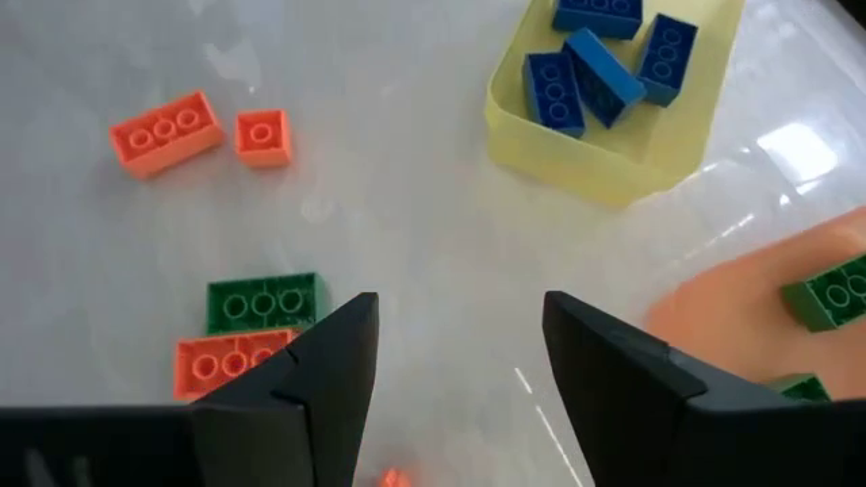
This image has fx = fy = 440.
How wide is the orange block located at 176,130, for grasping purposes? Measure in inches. 1.4 in
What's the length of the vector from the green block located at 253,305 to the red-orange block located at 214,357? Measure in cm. 3.5 cm
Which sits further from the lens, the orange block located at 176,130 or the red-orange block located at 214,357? the orange block
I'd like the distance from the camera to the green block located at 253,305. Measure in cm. 25.5 cm
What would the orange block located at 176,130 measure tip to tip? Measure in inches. 2.5 in
